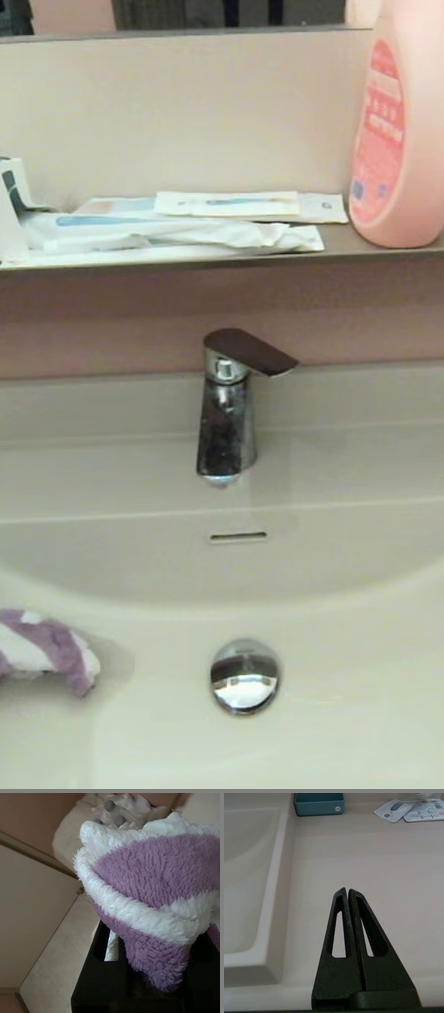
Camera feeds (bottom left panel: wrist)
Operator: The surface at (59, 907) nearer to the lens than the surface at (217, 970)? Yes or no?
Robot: no
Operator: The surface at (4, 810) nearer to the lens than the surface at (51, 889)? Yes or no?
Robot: yes
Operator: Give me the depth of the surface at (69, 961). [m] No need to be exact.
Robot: 1.5 metres
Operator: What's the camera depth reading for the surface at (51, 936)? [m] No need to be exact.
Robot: 1.6 metres
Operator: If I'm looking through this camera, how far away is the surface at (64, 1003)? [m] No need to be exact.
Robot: 1.4 metres
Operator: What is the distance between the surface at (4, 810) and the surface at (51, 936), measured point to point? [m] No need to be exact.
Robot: 0.9 metres
